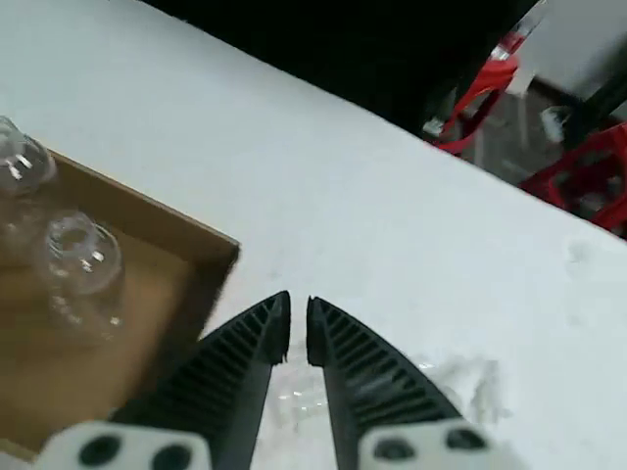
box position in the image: (148, 225)
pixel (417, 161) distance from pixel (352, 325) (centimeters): 37.1
